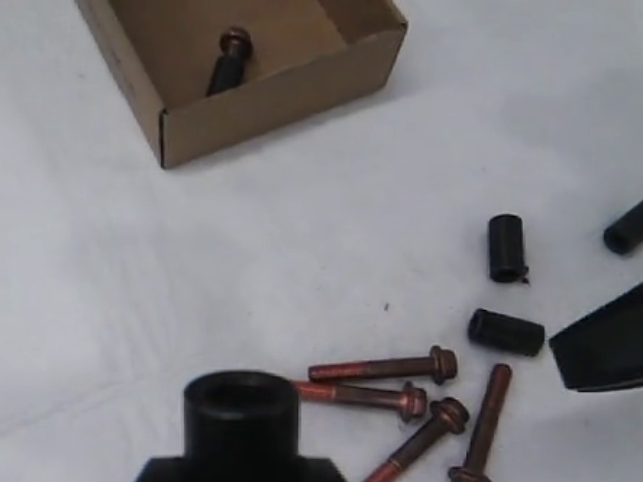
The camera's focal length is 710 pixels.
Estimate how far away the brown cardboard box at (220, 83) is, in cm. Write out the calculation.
Actual size ≈ 15.0 cm
Edge pixels: (119, 83), (383, 83)
Size in the image = 383 - 119 = 264 px
Distance = focal length · actual size / size in the image = 710 · 15.0 / 264 = 40.3 cm
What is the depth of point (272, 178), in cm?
39.5
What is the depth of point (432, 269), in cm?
38.0
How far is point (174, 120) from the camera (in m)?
0.356
